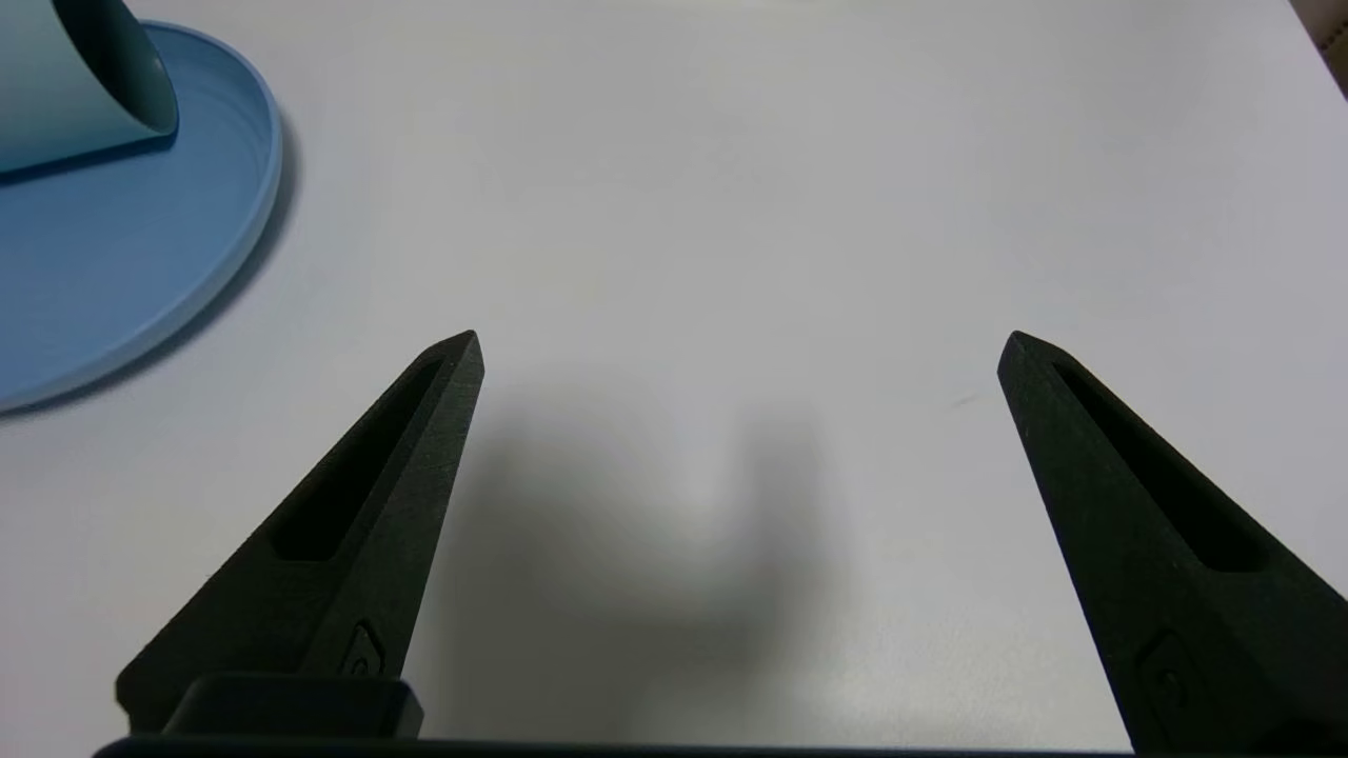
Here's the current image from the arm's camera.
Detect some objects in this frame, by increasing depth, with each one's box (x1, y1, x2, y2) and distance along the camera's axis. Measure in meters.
1. light blue cup: [0, 0, 178, 173]; 0.261 m
2. blue plate: [0, 23, 282, 412]; 0.270 m

